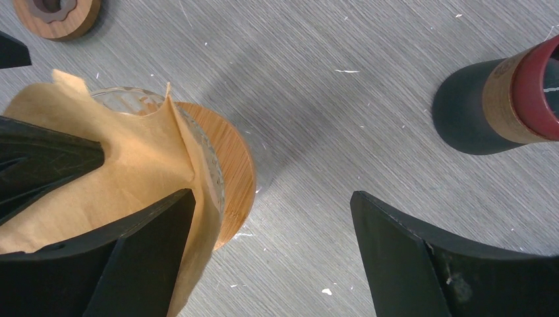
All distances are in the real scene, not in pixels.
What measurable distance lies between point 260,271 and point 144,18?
1.046ft

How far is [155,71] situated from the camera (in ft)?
1.077

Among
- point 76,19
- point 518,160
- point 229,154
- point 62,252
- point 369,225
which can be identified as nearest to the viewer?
point 62,252

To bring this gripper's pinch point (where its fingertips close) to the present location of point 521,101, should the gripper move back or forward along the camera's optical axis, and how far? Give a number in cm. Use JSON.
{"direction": "forward", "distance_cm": 3.2}

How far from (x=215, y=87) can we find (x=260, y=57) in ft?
0.198

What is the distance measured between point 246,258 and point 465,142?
254mm

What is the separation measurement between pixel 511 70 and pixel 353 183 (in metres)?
0.162

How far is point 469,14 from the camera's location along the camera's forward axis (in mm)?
285

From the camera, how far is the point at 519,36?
0.281 meters

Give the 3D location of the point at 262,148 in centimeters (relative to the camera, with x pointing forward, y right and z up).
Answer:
(31.7, -1.5, 1.5)

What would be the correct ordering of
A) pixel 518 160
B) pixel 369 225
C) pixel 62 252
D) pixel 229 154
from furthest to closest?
1. pixel 518 160
2. pixel 229 154
3. pixel 369 225
4. pixel 62 252

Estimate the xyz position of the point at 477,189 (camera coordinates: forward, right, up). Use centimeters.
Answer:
(29.2, 20.8, -2.8)

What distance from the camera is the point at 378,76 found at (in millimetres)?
299

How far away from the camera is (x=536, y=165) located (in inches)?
11.17

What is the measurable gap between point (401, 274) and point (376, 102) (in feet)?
0.787

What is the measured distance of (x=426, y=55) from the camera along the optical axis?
29.2 centimetres

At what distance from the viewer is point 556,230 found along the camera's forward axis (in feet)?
0.932

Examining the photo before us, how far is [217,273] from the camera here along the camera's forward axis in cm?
32.9

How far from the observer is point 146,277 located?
98mm

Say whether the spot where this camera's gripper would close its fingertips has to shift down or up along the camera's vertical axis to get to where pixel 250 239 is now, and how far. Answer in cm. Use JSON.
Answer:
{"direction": "down", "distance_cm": 6.9}

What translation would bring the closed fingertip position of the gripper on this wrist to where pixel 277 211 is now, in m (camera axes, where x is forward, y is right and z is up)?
(0.169, 0.004, -0.037)

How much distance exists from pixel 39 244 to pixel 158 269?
0.074 m

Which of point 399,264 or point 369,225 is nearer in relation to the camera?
point 399,264

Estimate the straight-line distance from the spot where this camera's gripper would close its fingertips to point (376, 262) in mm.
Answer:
60

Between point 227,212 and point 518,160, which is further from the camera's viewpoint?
point 518,160

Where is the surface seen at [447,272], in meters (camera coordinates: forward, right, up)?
(0.068, 0.041, -0.026)

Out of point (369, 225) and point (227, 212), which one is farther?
point (227, 212)
